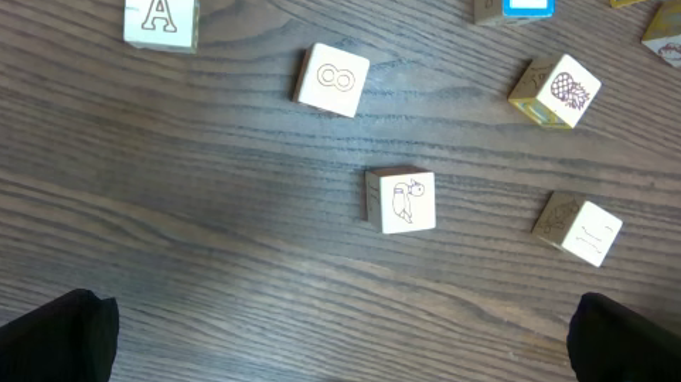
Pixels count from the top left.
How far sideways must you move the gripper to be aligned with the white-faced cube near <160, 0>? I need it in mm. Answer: It's 76 millimeters left.
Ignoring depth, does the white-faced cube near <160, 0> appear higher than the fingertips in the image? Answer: Yes.
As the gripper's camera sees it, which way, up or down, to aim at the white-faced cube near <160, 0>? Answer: Up, toward the white-faced cube near <160, 0>.
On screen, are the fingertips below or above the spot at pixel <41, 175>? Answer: The fingertips appear below the spot at pixel <41, 175> in the camera image.
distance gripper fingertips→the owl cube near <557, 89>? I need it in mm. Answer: Approximately 212 millimeters.
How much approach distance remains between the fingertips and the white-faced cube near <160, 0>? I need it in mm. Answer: About 147 millimeters, forward only.
